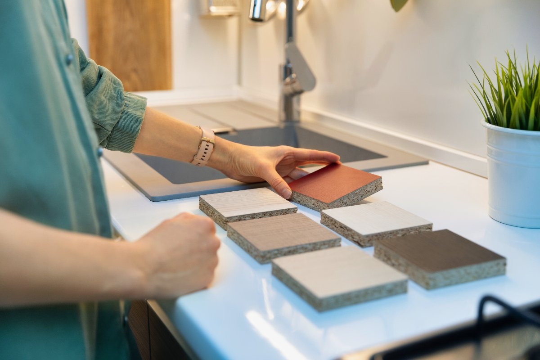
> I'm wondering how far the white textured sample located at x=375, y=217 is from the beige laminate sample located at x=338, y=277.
16.1 centimetres
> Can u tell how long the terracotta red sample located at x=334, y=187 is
11.4 centimetres
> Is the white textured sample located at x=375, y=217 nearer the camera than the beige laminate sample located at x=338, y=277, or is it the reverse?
The beige laminate sample
